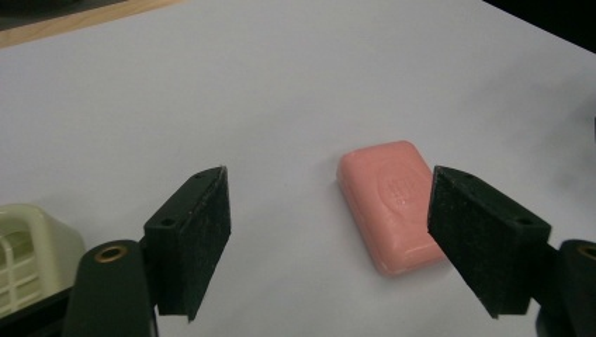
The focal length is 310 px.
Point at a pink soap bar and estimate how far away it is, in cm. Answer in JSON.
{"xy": [384, 172], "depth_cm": 18.3}
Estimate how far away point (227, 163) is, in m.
0.214
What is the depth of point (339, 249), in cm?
18.2
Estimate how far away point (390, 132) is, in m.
0.240
